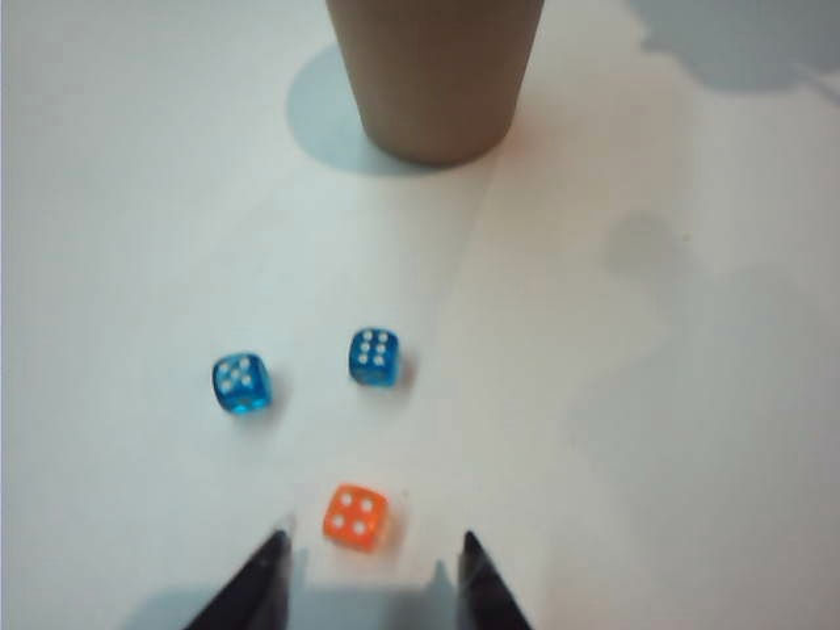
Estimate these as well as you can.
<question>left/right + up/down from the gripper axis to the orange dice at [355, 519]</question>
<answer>left: 0.8 centimetres / down: 2.3 centimetres</answer>
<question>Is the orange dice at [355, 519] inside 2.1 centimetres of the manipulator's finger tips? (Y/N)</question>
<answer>N</answer>
